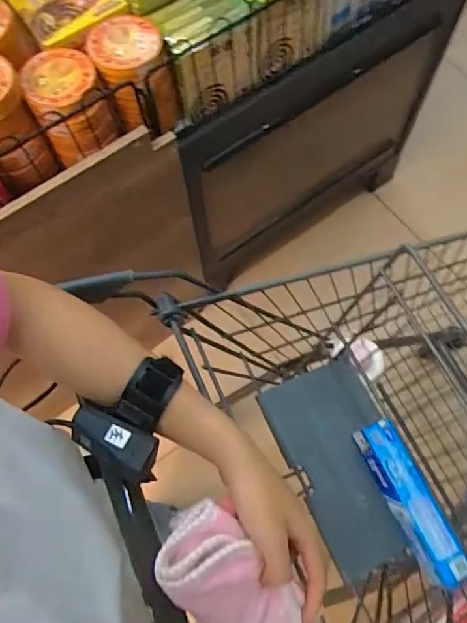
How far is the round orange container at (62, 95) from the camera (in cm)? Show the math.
Opposite edges: (40, 51), (97, 150)
True size ≈ 17.1 cm
Apparent size = √((97 − 40)² + (150 − 51)²) = 114 px
Focal length ≈ 480 px
Depth = focal length × true size / apparent size = 480 × 17.1 / 114 = 72.0 cm
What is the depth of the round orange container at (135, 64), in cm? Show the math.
Opposite edges: (110, 17), (169, 131)
True size ≈ 20.3 cm
Apparent size = √((169 − 110)² + (131 − 17)²) = 128 px
Depth = focal length × true size / apparent size = 480 × 20.3 / 128 = 76.1 cm
